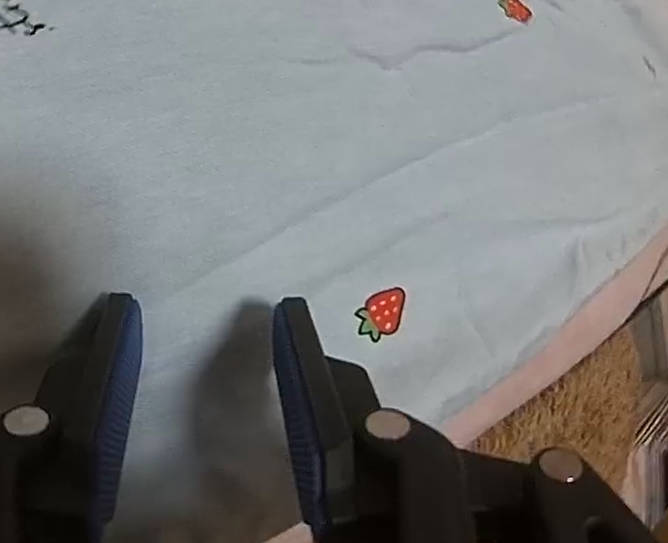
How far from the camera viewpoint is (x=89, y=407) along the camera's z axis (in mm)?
78

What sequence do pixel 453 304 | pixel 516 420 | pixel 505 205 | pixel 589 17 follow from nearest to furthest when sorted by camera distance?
pixel 453 304
pixel 505 205
pixel 516 420
pixel 589 17

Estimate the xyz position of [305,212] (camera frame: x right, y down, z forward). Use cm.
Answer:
(-0.7, -1.5, 14.4)

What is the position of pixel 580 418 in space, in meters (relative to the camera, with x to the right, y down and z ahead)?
(0.126, 0.076, 0.266)

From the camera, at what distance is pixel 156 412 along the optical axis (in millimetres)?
114

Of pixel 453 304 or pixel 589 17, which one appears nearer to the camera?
pixel 453 304

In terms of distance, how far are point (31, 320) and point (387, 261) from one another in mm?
93

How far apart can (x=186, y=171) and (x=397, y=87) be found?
7.8 centimetres

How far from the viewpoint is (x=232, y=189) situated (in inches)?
5.20

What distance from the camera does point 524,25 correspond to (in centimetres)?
22.7

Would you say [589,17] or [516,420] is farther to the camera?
[589,17]

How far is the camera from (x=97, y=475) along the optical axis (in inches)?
2.73

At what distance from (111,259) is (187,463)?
47mm

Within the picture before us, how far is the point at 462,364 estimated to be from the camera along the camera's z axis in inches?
6.76

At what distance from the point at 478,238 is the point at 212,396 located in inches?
3.99

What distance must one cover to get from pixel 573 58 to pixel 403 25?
0.390 ft

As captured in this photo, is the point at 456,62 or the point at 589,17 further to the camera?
the point at 589,17

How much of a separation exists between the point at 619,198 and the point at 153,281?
0.735ft

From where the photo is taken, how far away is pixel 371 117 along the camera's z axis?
16.3 cm

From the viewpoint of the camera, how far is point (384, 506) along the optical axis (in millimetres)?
74

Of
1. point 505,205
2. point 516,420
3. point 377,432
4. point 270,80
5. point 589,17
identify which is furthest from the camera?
point 589,17

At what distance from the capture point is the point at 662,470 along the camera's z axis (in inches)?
36.69

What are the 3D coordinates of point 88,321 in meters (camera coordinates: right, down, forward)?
(-0.048, 0.011, 0.108)
